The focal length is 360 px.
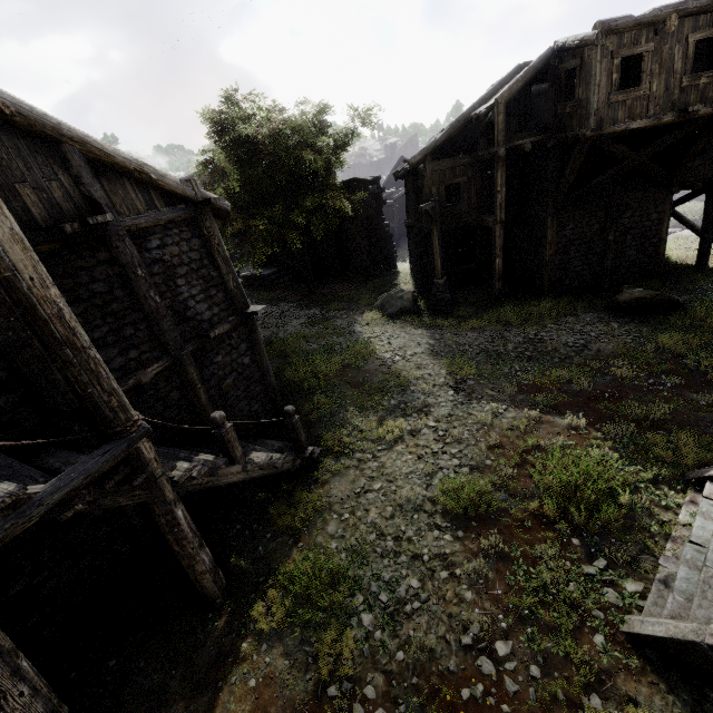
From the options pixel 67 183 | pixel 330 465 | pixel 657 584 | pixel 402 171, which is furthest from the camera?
pixel 402 171

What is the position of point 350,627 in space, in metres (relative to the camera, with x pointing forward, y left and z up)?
(5.85, 0.10, -4.45)

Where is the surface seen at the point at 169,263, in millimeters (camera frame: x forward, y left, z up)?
(8141, 4261, 2124)

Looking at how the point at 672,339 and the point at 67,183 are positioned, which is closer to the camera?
the point at 67,183

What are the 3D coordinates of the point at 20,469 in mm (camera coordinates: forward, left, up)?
(5016, 4726, -1591)

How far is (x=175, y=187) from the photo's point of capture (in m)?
8.13

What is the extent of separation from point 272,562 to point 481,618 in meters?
3.99

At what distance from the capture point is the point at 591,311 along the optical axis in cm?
1473

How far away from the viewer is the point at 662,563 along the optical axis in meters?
5.84

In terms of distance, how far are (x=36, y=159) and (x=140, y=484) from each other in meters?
5.68

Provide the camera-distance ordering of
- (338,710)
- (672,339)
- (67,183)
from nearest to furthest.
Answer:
(338,710)
(67,183)
(672,339)

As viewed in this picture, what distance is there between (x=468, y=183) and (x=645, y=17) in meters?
7.45

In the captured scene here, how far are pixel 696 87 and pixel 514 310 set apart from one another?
9.12 metres

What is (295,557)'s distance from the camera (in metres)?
7.16

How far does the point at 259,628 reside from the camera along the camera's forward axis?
6.08 metres

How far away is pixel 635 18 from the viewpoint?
442 inches

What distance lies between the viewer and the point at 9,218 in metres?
3.99

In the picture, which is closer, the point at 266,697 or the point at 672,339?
the point at 266,697

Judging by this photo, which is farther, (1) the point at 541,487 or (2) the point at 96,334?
(1) the point at 541,487

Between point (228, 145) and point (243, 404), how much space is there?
15.4 m

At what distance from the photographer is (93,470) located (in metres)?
4.68

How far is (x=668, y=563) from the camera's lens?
5.82 meters

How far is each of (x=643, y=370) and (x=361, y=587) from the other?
10.2m
